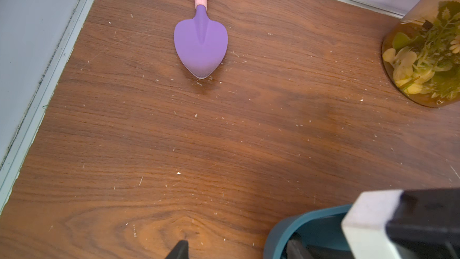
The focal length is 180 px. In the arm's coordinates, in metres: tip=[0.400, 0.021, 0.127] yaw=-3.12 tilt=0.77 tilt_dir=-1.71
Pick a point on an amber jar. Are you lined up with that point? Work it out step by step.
Amber jar: at (435, 44)
Spot straight below the gripper: (221, 221)
Offset right in the image: about 0.264 m
Offset up in the image: about 0.198 m
Image right, in the arm's axes = (cos(yaw), sin(yaw)) = (cos(-3.12), sin(-3.12)) = (-1.000, -0.022)
Image up, in the arm's axes = (-sin(yaw), cos(yaw)) = (0.022, -1.000)
Move = offset right * image right + offset up * image up = 0.264 * (-1.000, -0.022) + 0.198 * (0.022, -1.000) = (-0.260, -0.204) m
Goal = tip + move = (0.400, 0.021) + (-0.260, -0.204) = (0.140, -0.183) m
Distance to move = sqrt((-0.260)^2 + (-0.204)^2) = 0.330 m
Lined up (within 0.02 m)? 0.330 >= 0.02, so no
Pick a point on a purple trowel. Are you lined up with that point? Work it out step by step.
Purple trowel: at (200, 34)
Spot straight below the gripper: (221, 221)
Offset right in the image: about -0.035 m
Offset up in the image: about 0.229 m
Image right, in the arm's axes = (cos(yaw), sin(yaw)) = (cos(-3.12), sin(-3.12)) = (-1.000, -0.022)
Image up, in the arm's axes = (-sin(yaw), cos(yaw)) = (0.022, -1.000)
Move = offset right * image right + offset up * image up = -0.035 * (-1.000, -0.022) + 0.229 * (0.022, -1.000) = (0.040, -0.228) m
Goal = tip + move = (0.400, 0.021) + (0.040, -0.228) = (0.440, -0.207) m
Distance to move = sqrt(0.040^2 + (-0.228)^2) = 0.231 m
Lined up (within 0.02 m)? 0.231 >= 0.02, so no
